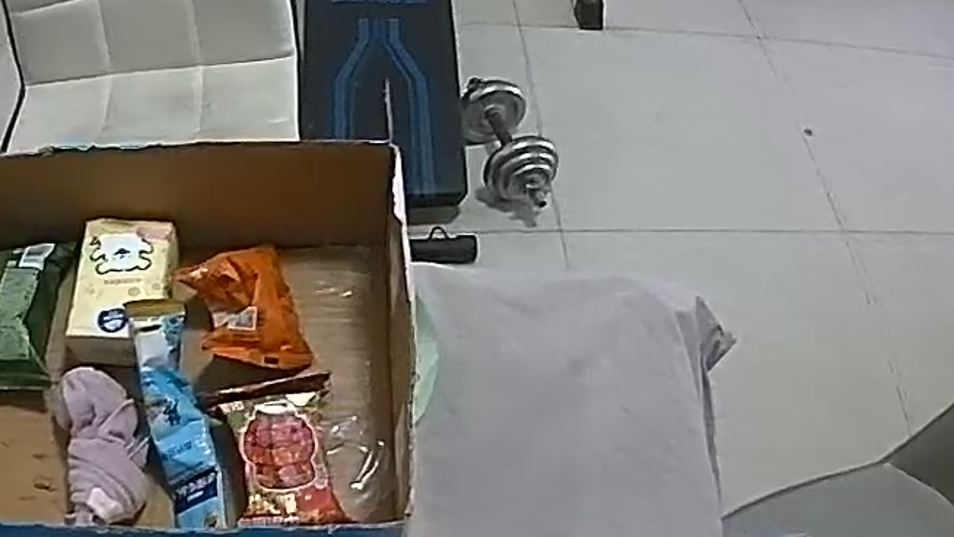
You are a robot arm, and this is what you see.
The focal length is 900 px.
If the red packet at pixel <289, 463> and the cream tissue pack swapped places, on which side of the cream tissue pack would the red packet at pixel <289, 463> then be in the image, right or left?

left

Sorting the image centre and the pink cloth at pixel <104, 441> by x ascending, which comes first, the centre or the object?

the object

If the image's left-right axis were kept as is, which side of the red packet at pixel <289, 463> would the green packet at pixel <5, 320> be on: right or left?

left

